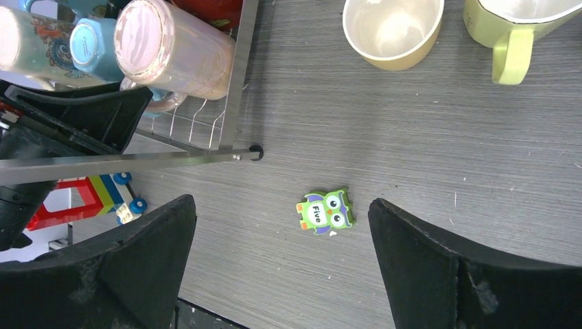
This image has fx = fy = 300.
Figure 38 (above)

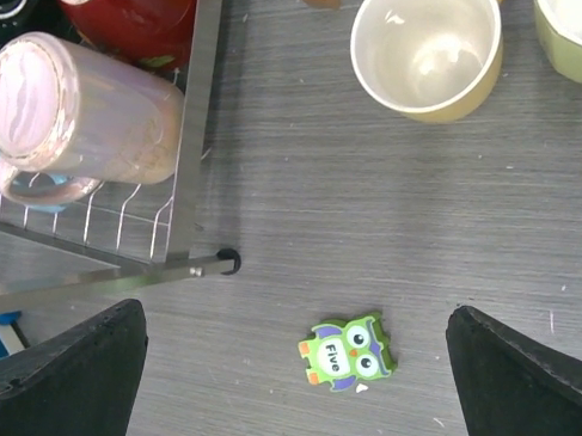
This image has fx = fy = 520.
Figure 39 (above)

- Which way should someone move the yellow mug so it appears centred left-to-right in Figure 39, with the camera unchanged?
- Left.
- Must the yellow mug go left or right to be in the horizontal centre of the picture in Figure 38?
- Left.
